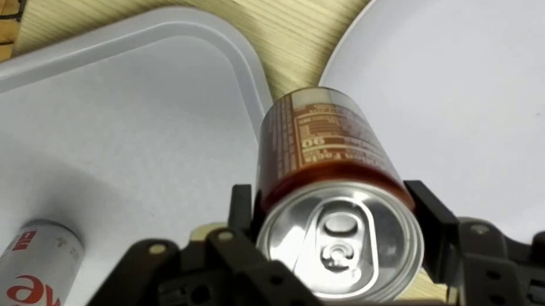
Where along the depth axis is the pale plate at (485, 88), counting from the camera? [millimeters] A rough figure will do. Digits only.

323

Where along the depth axis is point (407, 32), counting from the camera? [millimeters] A rough figure will do. Digits only.

299

Where along the depth axis is the grey tray at (74, 135), counting from the camera? [millimeters] A rough figure will do. Digits only.

309

Where along the depth axis is point (53, 276), counting from the camera? [millimeters] A rough figure will do. Digits only.

297

